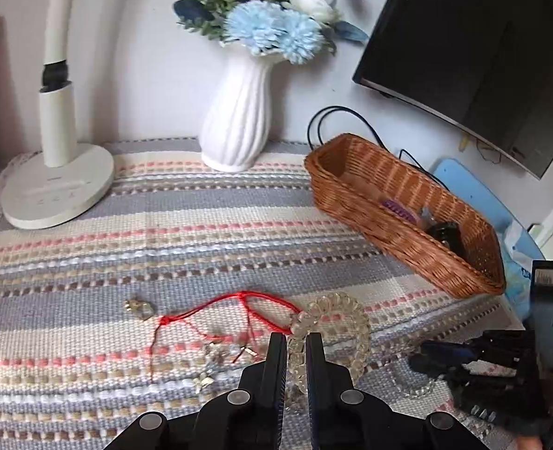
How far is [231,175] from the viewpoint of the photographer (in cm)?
37.5

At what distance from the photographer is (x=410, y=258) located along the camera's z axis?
1.034 feet

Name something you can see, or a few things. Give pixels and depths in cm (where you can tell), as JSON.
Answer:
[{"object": "wicker basket", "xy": [397, 245], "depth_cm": 31.5}, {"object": "gold charm", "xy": [139, 309], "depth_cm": 20.5}, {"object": "chunky clear bead bracelet", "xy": [346, 315]}, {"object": "dark screen", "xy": [481, 49], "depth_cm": 32.5}, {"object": "red cord bracelet", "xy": [243, 295]}, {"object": "striped cloth", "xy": [118, 245], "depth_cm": 24.4}]

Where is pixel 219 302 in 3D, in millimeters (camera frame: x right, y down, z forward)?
(-48, 63, 231)

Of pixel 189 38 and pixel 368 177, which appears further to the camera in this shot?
pixel 368 177

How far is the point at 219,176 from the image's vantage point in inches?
14.39

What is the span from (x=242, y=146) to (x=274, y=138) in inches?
5.97

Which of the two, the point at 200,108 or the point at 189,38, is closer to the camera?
the point at 189,38

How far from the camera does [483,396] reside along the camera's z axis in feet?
0.460

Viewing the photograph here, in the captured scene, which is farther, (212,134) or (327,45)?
(327,45)

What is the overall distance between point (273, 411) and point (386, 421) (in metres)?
0.032

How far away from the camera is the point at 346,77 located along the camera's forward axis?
440 mm

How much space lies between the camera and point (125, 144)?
1.204 ft

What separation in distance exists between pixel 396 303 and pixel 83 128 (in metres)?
0.482

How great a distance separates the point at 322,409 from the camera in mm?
69

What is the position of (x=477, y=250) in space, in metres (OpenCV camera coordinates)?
(0.301, 0.028, 0.356)

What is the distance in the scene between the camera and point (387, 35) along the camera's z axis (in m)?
0.296

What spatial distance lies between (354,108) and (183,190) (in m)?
0.343
